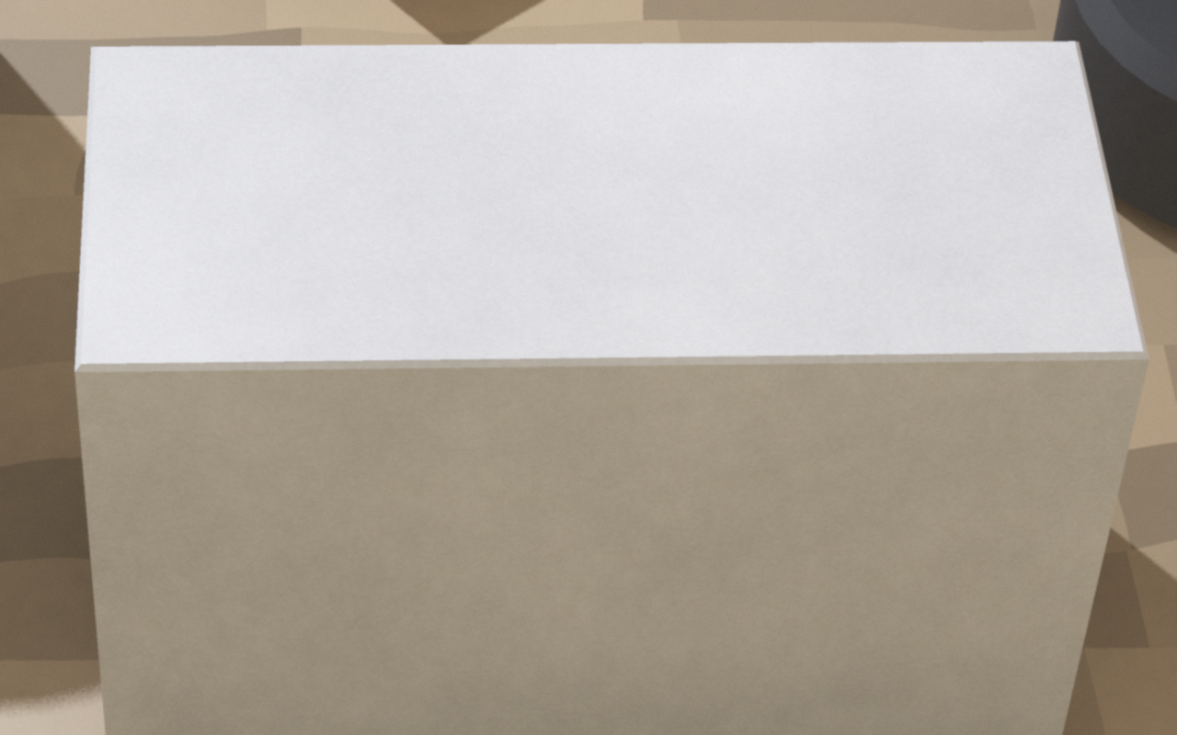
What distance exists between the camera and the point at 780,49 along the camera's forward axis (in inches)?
20.82

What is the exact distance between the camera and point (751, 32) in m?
0.663

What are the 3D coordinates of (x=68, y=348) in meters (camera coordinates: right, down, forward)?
(-0.086, -0.003, 0.603)

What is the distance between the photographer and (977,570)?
522 mm

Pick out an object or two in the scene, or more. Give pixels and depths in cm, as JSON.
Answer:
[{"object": "box", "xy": [599, 387], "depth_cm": 48.9}]

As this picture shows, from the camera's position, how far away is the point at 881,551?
0.517 metres

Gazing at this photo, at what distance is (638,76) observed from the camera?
1.717 ft

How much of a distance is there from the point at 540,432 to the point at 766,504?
36 millimetres

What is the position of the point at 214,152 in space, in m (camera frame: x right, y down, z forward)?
(-0.052, -0.030, 0.509)

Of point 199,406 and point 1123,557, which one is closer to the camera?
point 199,406

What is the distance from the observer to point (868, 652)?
0.534 meters

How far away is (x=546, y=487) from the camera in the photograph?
503 mm

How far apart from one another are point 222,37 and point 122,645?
0.166 meters

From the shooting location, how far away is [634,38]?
661 millimetres

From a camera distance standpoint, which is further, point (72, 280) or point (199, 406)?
point (72, 280)

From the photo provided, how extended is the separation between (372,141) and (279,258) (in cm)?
2.6

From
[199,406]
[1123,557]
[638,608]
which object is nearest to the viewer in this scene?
[199,406]
